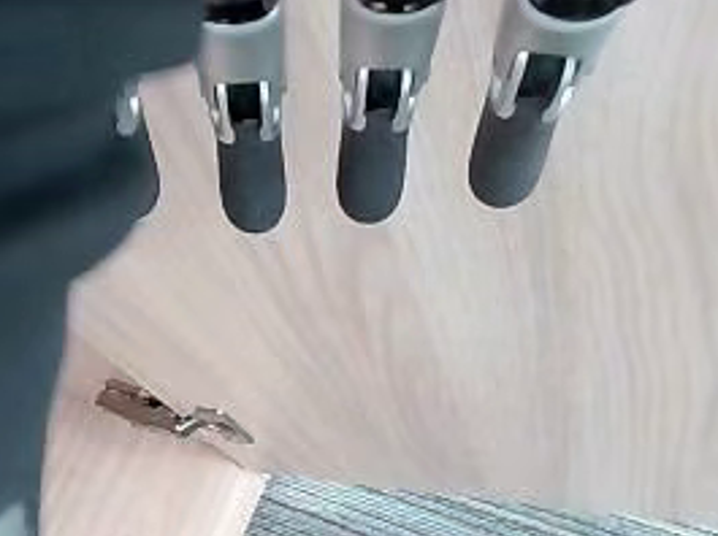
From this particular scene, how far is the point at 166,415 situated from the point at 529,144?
0.46 m

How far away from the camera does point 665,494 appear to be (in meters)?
0.52

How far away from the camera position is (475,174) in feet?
0.59

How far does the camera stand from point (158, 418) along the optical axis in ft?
1.90

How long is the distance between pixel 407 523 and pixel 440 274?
0.41m

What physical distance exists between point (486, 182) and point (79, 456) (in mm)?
586

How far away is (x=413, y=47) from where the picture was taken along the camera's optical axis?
5.96 inches

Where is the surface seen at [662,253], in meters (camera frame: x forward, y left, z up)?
(0.267, -0.083, 0.002)

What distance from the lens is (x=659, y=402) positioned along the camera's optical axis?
0.37 m

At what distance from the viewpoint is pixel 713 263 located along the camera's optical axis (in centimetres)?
26.5

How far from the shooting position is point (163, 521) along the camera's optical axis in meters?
0.65

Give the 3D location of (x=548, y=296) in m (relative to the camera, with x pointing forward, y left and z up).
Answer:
(0.309, -0.062, -0.011)

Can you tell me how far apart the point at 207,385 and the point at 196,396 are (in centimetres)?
2.6

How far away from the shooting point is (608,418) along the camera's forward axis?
41.2 centimetres

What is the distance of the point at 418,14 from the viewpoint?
145mm

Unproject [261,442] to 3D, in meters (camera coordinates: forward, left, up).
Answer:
(0.602, 0.067, -0.123)

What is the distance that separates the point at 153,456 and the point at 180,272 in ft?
1.13

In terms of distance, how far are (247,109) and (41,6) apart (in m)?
0.11
